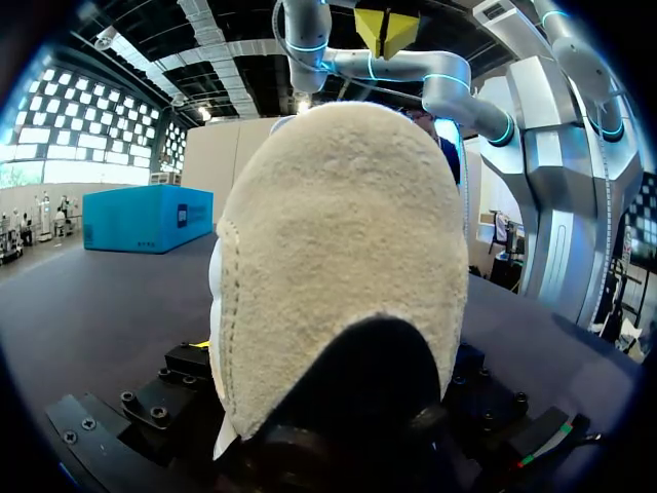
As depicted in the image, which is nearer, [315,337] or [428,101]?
[315,337]

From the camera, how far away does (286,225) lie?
43 mm

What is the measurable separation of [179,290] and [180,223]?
0.29 meters

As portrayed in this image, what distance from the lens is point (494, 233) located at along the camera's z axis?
7.340ft

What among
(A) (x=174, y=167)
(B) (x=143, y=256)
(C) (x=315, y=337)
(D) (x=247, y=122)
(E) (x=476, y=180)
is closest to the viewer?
(C) (x=315, y=337)

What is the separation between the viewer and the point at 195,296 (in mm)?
206

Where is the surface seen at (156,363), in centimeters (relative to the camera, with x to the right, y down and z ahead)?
(-11.3, 7.4, 9.7)

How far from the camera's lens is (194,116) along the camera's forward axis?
4.38 m

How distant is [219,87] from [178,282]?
560.0 cm

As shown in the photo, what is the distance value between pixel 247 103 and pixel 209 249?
5164mm

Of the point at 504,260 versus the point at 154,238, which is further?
the point at 504,260

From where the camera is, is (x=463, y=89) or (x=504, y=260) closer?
(x=463, y=89)

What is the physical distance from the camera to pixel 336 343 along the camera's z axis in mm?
39

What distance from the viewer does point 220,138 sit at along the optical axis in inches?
82.65

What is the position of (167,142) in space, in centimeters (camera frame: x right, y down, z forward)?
(-430.5, -297.1, 416.0)

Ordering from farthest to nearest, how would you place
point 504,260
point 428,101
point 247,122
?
point 247,122
point 504,260
point 428,101

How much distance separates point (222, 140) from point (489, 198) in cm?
360.3

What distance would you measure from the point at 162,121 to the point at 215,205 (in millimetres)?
4451

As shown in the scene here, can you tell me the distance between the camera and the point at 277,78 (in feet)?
12.08

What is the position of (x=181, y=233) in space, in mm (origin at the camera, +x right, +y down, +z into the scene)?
(-348, -43, 435)

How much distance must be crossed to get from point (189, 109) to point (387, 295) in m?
6.67

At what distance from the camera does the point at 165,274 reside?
25.1 centimetres

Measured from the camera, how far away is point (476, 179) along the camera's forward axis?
242.2cm
